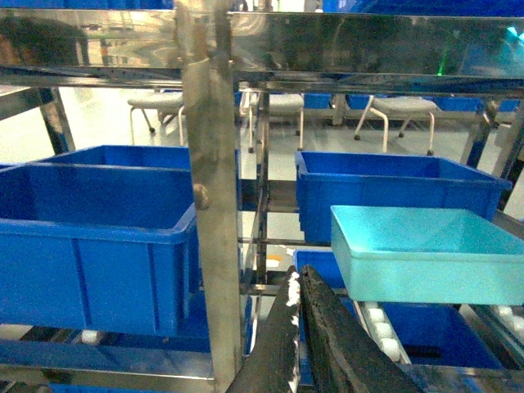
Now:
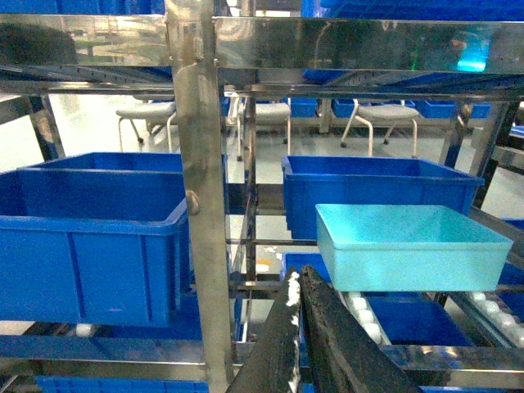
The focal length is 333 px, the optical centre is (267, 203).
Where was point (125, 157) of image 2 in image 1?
[135, 151]
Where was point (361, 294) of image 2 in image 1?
[378, 304]
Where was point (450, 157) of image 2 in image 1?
[473, 155]
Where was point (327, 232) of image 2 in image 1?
[343, 236]
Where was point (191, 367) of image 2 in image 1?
[200, 381]
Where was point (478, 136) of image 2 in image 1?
[504, 134]
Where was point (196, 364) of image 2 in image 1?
[205, 379]
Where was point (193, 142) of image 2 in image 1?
[204, 153]
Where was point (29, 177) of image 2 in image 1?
[36, 172]
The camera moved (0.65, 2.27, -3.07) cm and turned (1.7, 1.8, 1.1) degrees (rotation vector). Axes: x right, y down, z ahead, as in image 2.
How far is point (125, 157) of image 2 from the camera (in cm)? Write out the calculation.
Same point in image 1: (135, 151)
Lens distortion: small
Corrected for the turn = (135, 151) rotated by (-1.7, -1.8, -1.1) degrees = (122, 163)
Parallax in y = 163 - 157 = 6 px, too small to triangulate
Depth by eye ~ 112.2 cm
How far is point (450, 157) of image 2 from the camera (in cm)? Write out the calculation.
Same point in image 1: (473, 155)
Lens distortion: small
Corrected for the turn = (473, 155) rotated by (-1.7, -1.8, -1.1) degrees = (457, 162)
Parallax in x = 457 - 450 = 7 px, too small to triangulate
Depth by eye ~ 108.4 cm
